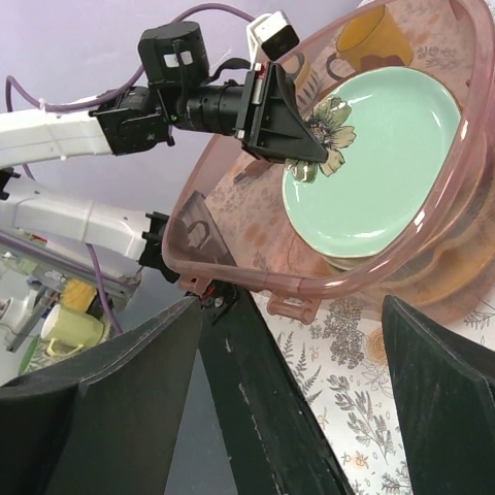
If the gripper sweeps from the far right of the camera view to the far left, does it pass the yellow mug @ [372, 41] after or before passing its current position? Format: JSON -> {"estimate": "before"}
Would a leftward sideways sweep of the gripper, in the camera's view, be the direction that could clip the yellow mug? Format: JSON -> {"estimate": "no"}
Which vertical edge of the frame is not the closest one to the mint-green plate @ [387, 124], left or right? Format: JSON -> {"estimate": "left"}
